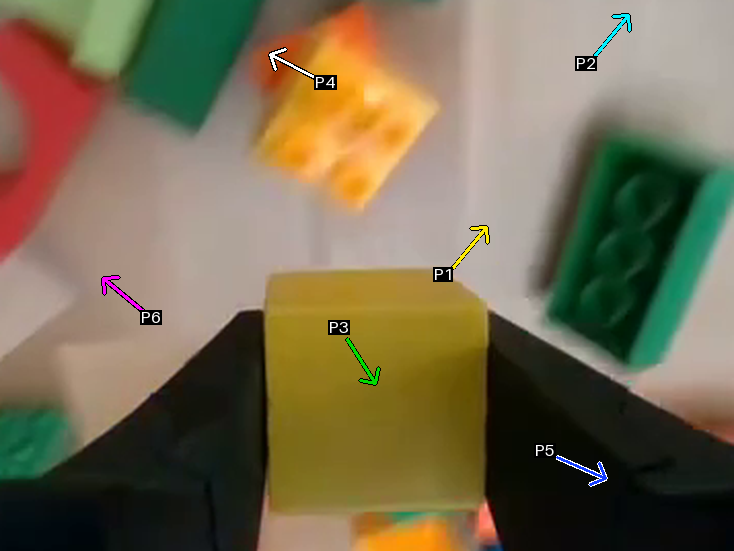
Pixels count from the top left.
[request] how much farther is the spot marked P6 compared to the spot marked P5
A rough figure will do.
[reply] 152 mm
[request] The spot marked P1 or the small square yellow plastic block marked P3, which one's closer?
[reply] the small square yellow plastic block marked P3
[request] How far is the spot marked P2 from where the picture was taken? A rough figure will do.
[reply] 189 mm
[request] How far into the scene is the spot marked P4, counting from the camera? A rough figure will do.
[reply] 169 mm
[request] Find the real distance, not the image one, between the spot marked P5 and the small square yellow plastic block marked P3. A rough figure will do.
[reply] 34 mm
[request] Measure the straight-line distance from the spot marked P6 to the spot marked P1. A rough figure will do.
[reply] 127 mm
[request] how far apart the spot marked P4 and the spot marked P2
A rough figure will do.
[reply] 100 mm
